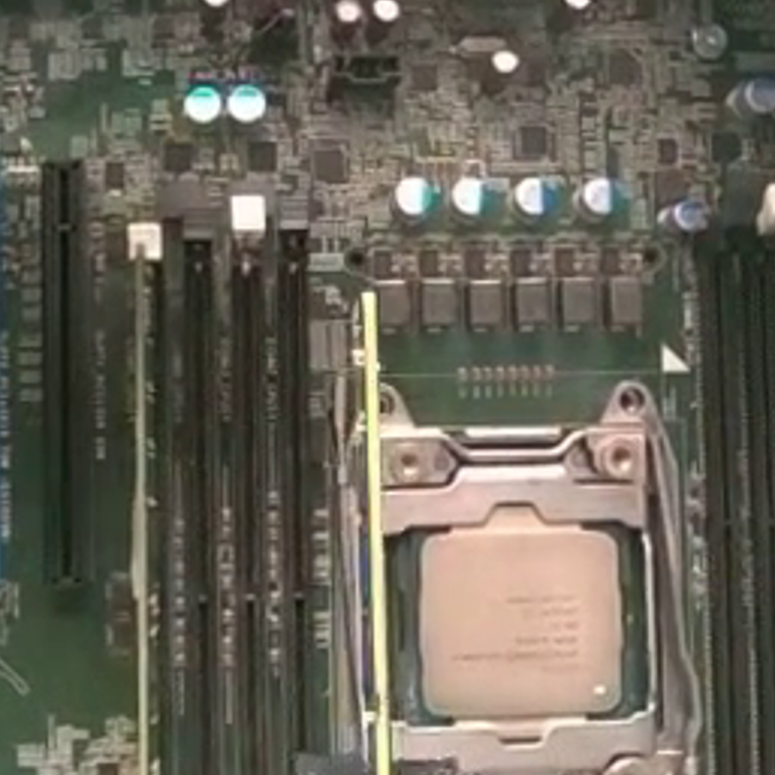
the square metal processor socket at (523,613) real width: 0.04 m
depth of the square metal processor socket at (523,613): 0.25 m
